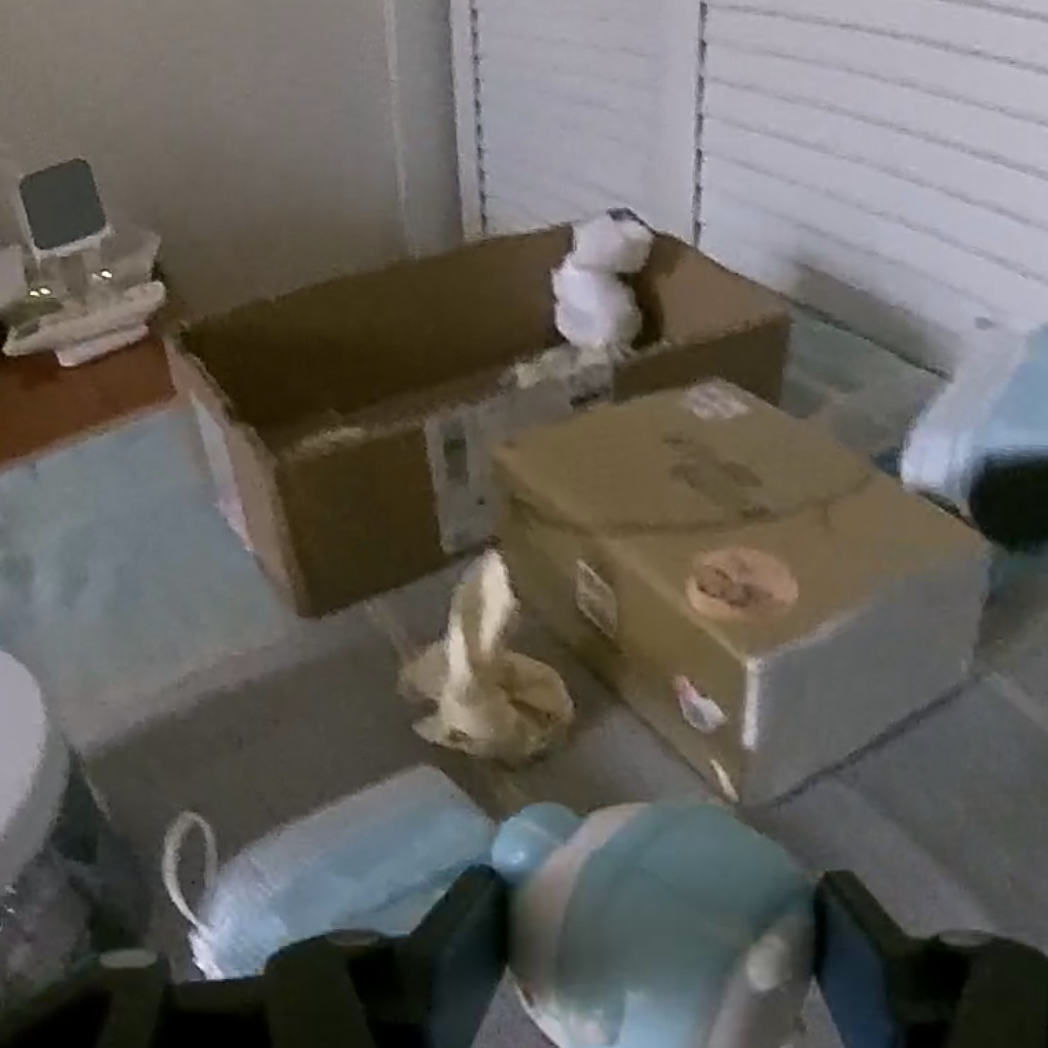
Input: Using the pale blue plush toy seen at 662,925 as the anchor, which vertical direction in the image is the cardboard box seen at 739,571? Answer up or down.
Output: up
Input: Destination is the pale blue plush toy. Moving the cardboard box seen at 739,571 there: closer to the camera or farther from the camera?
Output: closer
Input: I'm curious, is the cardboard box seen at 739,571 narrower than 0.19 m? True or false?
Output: true
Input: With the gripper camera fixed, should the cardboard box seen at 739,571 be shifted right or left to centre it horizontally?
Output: left
